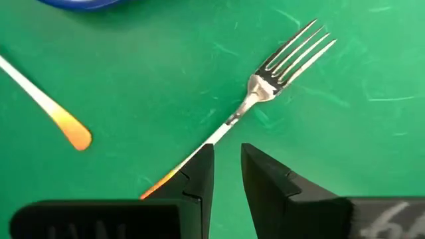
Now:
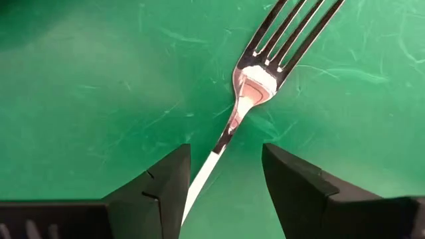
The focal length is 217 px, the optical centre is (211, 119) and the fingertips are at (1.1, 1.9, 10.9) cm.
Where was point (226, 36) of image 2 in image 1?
[251, 54]
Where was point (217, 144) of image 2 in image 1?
[228, 120]
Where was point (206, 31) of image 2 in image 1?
[239, 48]
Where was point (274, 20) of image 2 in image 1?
[282, 51]
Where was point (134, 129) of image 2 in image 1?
[179, 98]
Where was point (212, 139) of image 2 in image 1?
[226, 116]
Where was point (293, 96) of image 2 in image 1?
[285, 102]
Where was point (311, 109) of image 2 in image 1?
[294, 114]
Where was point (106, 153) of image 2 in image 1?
[158, 110]
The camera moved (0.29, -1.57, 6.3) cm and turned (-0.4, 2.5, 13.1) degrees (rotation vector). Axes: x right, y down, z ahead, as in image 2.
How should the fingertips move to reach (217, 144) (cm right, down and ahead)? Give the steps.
In image 1: (228, 120)
Lens distortion: small
With the camera's turn undone = (228, 120) rotated by (0.4, -2.5, -13.1) degrees = (218, 116)
Parallax in y = 116 − 144 = -28 px
Pixels from centre = 116 − 119 = -3 px
Depth = (focal length × move down − pixels from centre × move ahead) ÷ parallax = (217 × (-1.57) − (-3) × 6.3) ÷ (-28) = (-340.69 − (-18.9)) ÷ (-28) = -321.79 ÷ (-28) = 11.5 cm
Right of the camera = (x − centre x) × depth ÷ focal length = (217 − 211) × 11.5 ÷ 217 = 0.3 cm
Down from the camera = (y − centre y) × depth ÷ focal length = (144 − 119) × 11.5 ÷ 217 = 1.3 cm
From the fingertips = (right, down, depth) − fingertips = (0.3, 1.3, 11.5) − (1.1, 1.9, 10.9) = (-0.8, -0.6, 0.6) cm
Between the fingers? maybe
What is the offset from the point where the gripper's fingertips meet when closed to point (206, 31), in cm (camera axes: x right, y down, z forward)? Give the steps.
In image 1: (239, 48)
Lens distortion: small, but the shift is too small to rely on once the turn is undone
Depth ≈ 10.5 cm
Right of the camera = (x − centre x) × depth ÷ focal length = (206 − 211) × 10.5 ÷ 217 = -0.2 cm
Down from the camera = (y − centre y) × depth ÷ focal length = (31 − 119) × 10.5 ÷ 217 = -4.3 cm
From the fingertips = (right, down, depth) − fingertips = (-0.2, -4.3, 10.5) − (1.1, 1.9, 10.9) = (-1.3, -6.2, -0.4) cm
Between the fingers? no
